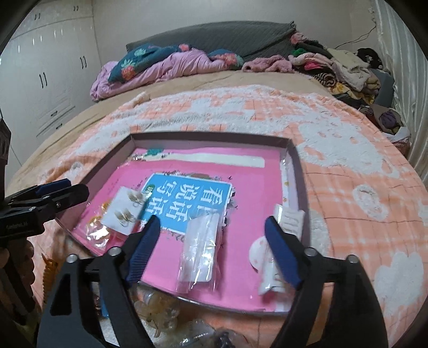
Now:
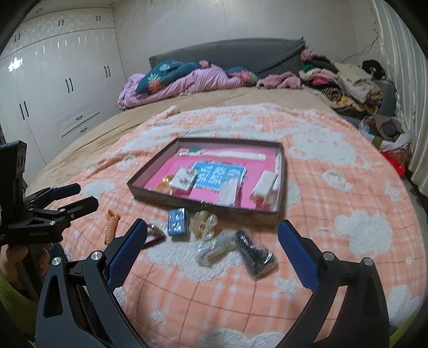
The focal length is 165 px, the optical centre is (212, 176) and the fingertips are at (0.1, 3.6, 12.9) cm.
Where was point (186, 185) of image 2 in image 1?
[128, 223]
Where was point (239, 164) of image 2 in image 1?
[220, 177]
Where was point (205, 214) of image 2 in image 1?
[156, 298]
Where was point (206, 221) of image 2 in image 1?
[159, 313]
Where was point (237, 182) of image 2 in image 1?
[218, 220]
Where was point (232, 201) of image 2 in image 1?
[208, 273]
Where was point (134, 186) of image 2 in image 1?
[62, 223]
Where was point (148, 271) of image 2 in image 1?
out of view
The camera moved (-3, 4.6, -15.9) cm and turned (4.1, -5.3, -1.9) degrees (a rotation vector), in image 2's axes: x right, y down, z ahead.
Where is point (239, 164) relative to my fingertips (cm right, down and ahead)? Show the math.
In image 1: (220, 177)
Lens distortion: small
With the camera's turn undone = (220, 177) rotated by (-4.1, 5.3, 1.9) degrees = (235, 189)
Parallax in y = 189 − 164 = 25 px
Pixels from centre = 189 − 176 = 13 px
Depth = (focal length × move down − pixels from centre × move ahead) ÷ parallax = (165 × 4.6 − 13 × (-15.9)) ÷ 25 = (759 − (-206.7)) ÷ 25 = 965.7 ÷ 25 = 38.6 cm
Right of the camera ≈ 6.2 cm
Down from the camera ≈ -2.7 cm
From the fingertips = (right, down, depth) − fingertips = (6.2, -2.7, 38.6) − (0.1, 3.6, 12.9) = (6.1, -6.3, 25.7) cm
Between the fingers? no
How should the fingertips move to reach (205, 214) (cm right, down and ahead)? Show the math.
In image 1: (156, 298)
Lens distortion: too large to triangulate
Depth ≈ 25.4 cm
Right of the camera ≈ -1.2 cm
Down from the camera ≈ 6.0 cm
From the fingertips = (right, down, depth) − fingertips = (-1.2, 6.0, 25.4) − (0.1, 3.6, 12.9) = (-1.3, 2.4, 12.5) cm
Between the fingers? no
